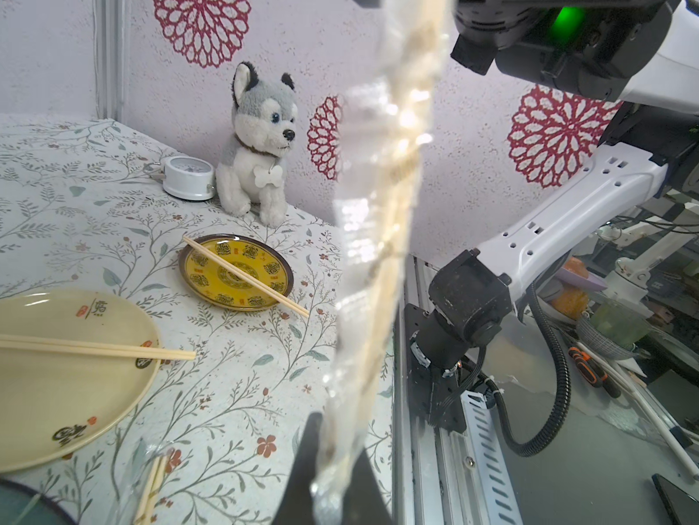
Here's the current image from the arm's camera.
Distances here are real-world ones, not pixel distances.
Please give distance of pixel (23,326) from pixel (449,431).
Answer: 42.6 centimetres.
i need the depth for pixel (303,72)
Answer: 59.3 centimetres.
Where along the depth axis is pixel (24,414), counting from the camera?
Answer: 19.7 centimetres.
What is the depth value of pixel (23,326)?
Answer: 23.3 centimetres.
